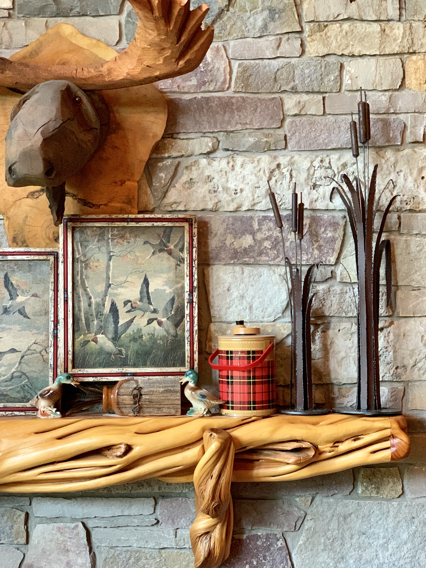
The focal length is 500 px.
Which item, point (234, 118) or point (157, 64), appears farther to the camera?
point (234, 118)

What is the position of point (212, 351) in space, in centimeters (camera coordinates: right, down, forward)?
(0, 19, 138)

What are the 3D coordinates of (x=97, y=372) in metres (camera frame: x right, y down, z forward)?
(-0.30, 0.23, 1.31)

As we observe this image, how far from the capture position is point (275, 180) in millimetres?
1406

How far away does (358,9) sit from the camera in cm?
144

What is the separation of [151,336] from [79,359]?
0.20 meters

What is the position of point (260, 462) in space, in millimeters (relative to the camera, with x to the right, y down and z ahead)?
(113, 428, 1196)

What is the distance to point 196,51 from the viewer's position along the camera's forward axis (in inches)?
46.4

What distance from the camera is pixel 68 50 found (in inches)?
54.6

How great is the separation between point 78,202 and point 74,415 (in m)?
0.57

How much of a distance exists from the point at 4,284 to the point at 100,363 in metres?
0.34

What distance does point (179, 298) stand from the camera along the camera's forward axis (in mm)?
1355

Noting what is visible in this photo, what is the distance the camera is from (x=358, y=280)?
1283 mm

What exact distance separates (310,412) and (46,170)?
847mm

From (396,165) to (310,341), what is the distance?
0.56 metres

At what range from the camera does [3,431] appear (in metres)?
1.15

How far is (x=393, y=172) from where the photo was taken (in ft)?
4.64

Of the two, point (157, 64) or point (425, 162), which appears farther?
point (425, 162)

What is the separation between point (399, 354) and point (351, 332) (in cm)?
14

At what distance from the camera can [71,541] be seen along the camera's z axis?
4.27 feet
